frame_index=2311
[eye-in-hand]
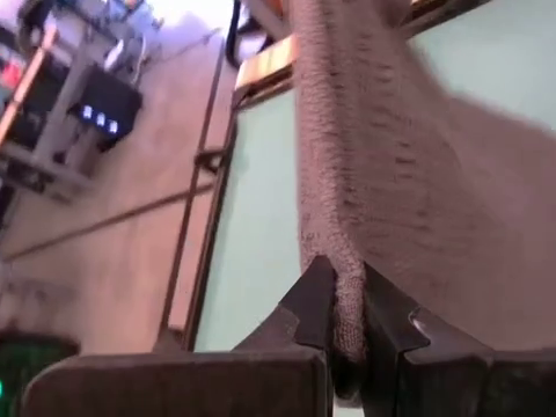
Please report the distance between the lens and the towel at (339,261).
9.9 cm.
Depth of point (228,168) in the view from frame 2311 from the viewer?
82.3 cm.
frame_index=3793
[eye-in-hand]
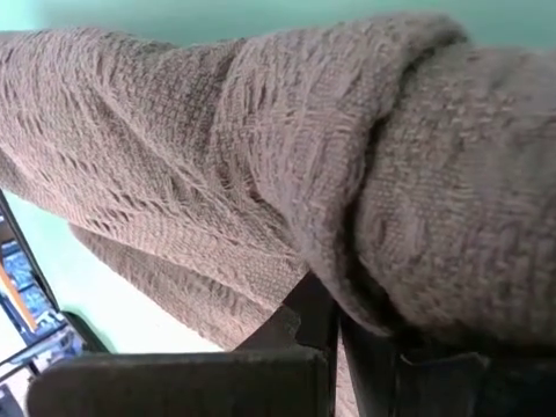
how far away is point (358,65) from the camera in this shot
7.1 cm.
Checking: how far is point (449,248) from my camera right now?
6.3 cm.
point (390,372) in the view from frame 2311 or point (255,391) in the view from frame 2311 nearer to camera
Point (255,391) in the view from frame 2311.
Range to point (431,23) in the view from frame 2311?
61.7 cm.
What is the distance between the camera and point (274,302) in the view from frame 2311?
57.9 cm.
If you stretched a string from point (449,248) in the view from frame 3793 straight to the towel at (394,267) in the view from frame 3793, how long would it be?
1.1 cm.
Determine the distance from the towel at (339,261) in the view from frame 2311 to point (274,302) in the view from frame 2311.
49.8 cm.
